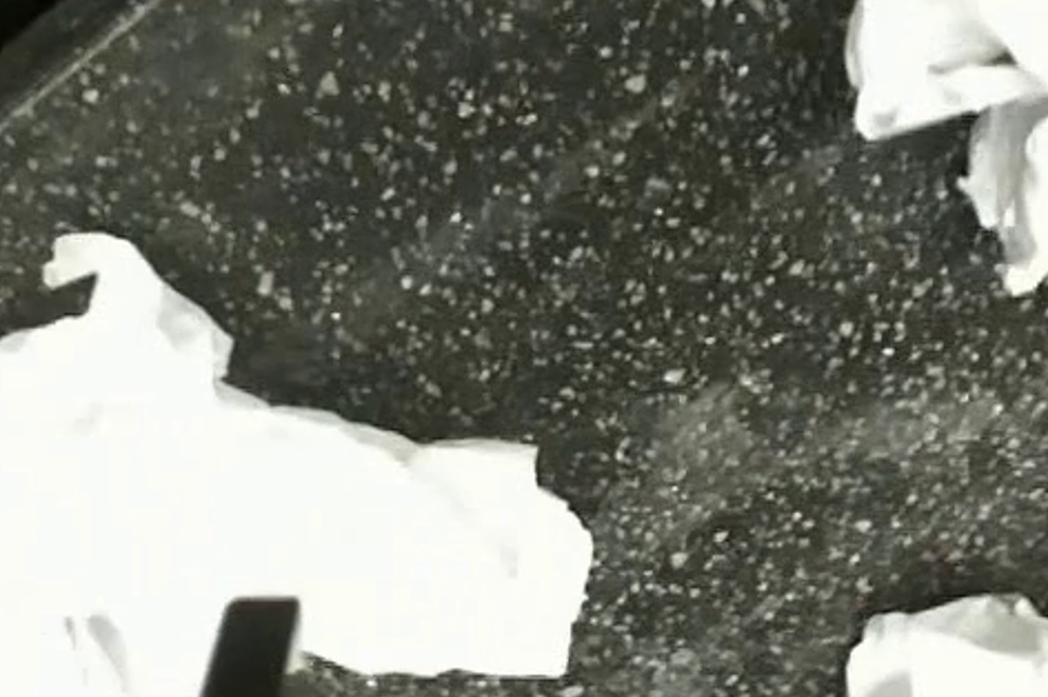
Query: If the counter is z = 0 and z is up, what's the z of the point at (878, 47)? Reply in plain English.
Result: The point at (878, 47) is 2.7 cm above the counter.
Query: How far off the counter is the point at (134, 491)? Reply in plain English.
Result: The point at (134, 491) is 2.5 cm above the counter.
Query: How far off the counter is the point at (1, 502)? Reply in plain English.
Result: Measured up from the counter, the point at (1, 502) is at 2.6 cm.
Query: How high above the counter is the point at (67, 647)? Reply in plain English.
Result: Relative to the counter, the height of the point at (67, 647) is 3.1 cm.
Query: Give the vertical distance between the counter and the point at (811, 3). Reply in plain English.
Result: Relative to the counter, the height of the point at (811, 3) is 0.0 cm.
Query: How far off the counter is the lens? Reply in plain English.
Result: The camera is 28.1 cm above the counter.
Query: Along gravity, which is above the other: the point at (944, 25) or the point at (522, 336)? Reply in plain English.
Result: Of the point at (944, 25) and the point at (522, 336), the point at (944, 25) is higher.
